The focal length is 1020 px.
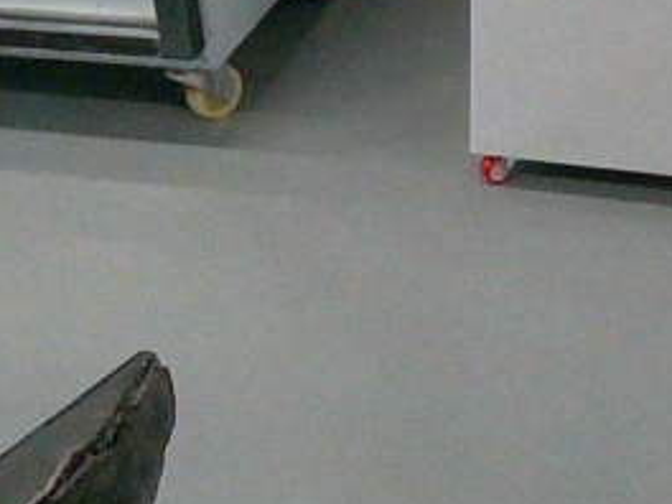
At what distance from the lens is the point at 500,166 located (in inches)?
40.52

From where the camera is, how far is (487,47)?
0.905 meters

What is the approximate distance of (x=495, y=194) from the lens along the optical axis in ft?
3.354

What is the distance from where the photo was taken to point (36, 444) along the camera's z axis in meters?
0.088

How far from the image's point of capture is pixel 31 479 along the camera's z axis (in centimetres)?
8.3

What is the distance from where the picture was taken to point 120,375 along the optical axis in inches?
3.75

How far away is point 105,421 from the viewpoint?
90 mm
